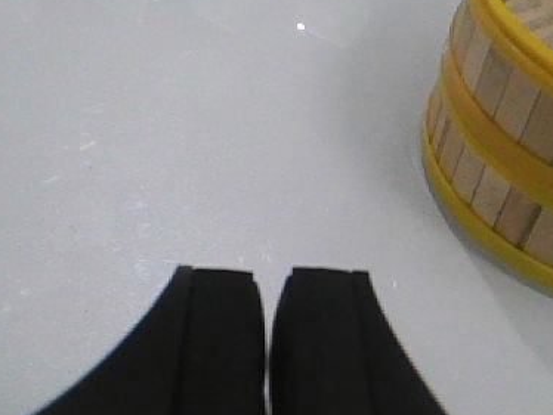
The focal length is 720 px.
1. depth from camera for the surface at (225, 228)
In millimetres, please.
402 millimetres.
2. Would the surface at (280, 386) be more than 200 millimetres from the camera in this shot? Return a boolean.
False
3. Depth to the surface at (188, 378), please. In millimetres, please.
86 millimetres.
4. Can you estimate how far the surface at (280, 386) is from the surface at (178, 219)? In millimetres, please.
319 millimetres.
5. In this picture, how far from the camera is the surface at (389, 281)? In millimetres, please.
387 millimetres.
